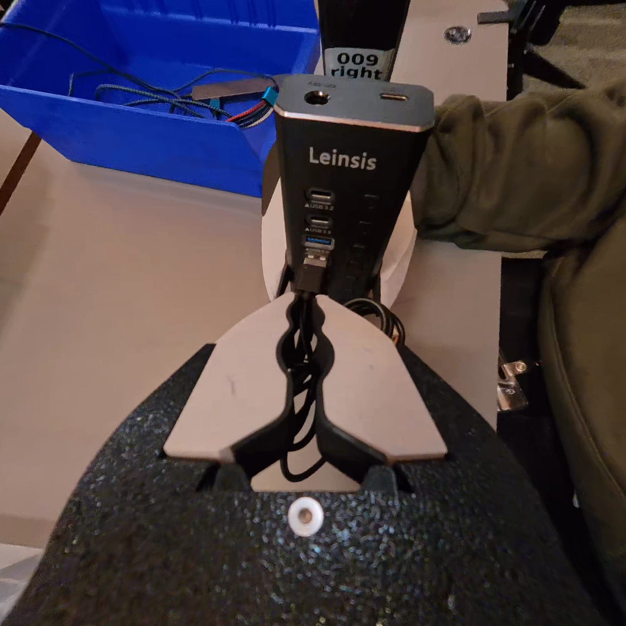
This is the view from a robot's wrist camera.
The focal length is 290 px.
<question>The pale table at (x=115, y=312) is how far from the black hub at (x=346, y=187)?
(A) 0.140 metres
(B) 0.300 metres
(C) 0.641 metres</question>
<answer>B</answer>
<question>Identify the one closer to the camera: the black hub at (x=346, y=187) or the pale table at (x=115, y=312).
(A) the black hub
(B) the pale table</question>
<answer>A</answer>
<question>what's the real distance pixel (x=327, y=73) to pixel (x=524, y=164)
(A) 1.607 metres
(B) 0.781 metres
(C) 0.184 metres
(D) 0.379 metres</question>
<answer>C</answer>
